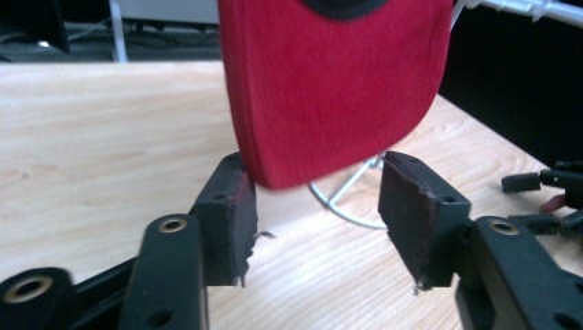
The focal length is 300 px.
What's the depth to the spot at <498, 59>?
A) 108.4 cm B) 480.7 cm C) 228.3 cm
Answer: A)
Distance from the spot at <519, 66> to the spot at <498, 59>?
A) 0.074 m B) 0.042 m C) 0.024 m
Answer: A)
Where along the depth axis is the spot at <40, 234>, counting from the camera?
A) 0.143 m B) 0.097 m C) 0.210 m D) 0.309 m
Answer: C)
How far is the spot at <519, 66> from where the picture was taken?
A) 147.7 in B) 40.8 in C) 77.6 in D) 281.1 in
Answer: B)
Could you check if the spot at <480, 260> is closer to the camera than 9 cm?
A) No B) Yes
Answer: B)
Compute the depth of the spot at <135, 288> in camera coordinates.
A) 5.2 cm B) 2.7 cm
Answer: A)
